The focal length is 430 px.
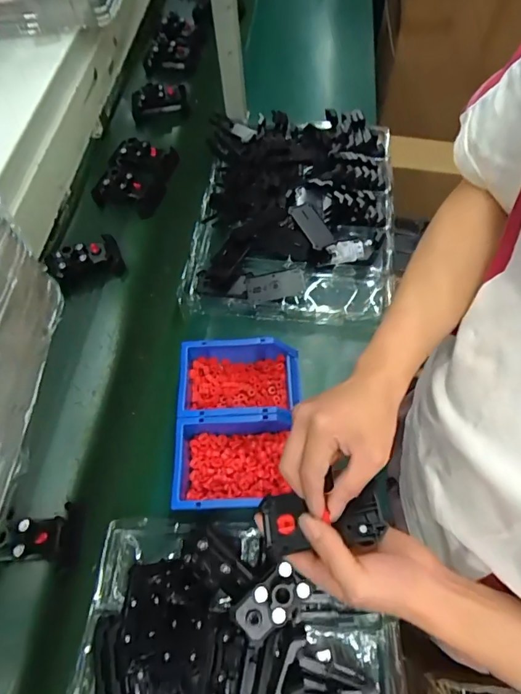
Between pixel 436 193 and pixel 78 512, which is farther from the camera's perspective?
pixel 436 193

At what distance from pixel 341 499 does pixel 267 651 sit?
30.2cm

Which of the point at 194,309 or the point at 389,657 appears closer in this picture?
the point at 389,657

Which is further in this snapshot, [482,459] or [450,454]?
[450,454]

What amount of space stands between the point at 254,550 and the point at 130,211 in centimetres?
71.4

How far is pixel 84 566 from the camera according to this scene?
2.007ft

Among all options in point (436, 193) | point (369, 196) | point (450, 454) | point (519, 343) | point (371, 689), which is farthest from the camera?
point (436, 193)

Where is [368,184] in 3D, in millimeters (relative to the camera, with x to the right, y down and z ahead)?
(214, -321, 860)

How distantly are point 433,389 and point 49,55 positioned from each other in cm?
46.8

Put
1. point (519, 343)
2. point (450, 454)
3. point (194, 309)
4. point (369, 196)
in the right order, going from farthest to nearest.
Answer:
point (369, 196) → point (194, 309) → point (450, 454) → point (519, 343)

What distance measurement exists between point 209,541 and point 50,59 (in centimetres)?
53.3

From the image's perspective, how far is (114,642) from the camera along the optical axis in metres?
0.518

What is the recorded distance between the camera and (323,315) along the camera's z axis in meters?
0.755

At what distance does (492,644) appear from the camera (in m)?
0.296

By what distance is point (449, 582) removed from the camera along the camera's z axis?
0.328 metres

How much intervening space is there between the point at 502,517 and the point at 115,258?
0.749 meters

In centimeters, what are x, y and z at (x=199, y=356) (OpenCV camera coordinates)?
(-9.4, 1.5, 67.7)

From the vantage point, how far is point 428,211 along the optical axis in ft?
4.130

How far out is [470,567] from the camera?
1.202 feet

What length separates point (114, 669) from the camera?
506 millimetres

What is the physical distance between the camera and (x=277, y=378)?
27.04 inches

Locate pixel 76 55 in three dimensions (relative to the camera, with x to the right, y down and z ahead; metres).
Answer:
(-0.160, -0.254, 0.378)

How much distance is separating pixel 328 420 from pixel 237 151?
763 millimetres
